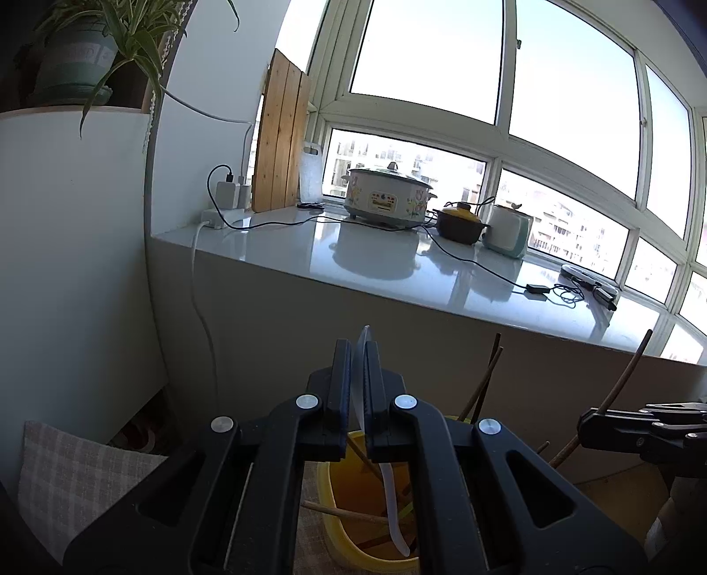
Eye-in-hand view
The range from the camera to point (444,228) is 0.81m.
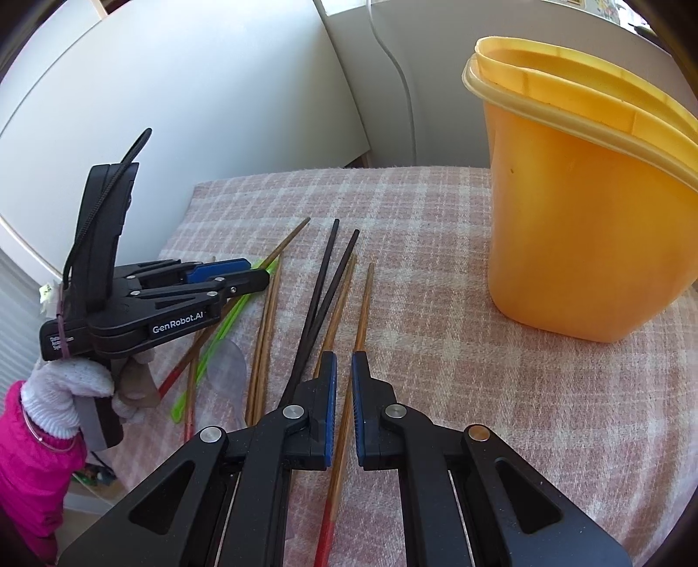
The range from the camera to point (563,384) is 0.11m.
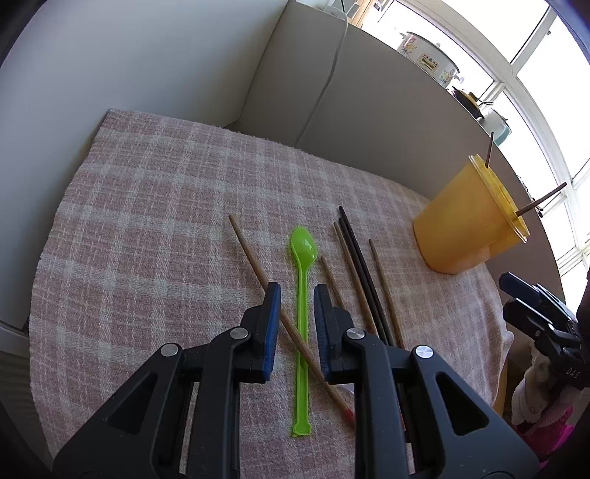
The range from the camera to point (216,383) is 0.05m.
